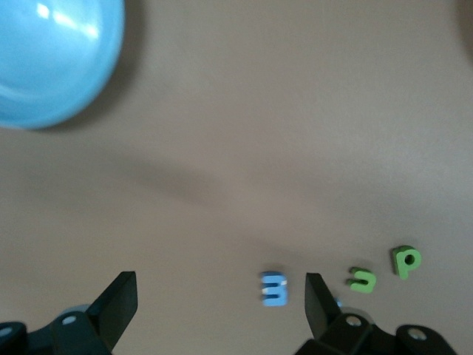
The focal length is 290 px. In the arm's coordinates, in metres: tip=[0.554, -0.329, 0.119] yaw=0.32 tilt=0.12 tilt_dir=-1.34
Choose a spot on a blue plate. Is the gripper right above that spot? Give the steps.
Blue plate: at (51, 58)
Spot straight below the gripper: (229, 217)
Offset right in the image ≈ -0.152 m
Offset up in the image ≈ 0.152 m
Image right, in the arm's axes = (cos(yaw), sin(yaw)) = (cos(0.32), sin(0.32)) = (0.949, 0.315)
Image up, in the arm's axes = (-sin(yaw), cos(yaw)) = (-0.315, 0.949)
Move = offset right × image right + offset up × image up = -0.152 × (0.949, 0.315) + 0.152 × (-0.315, 0.949) = (-0.192, 0.096) m
Goal = tip + move = (0.554, -0.329) + (-0.192, 0.096) = (0.362, -0.233) m
Length of the move = √((-0.192)² + 0.096²) = 0.215 m
Lined up (within 0.02 m)? 0.215 ≥ 0.02, so no
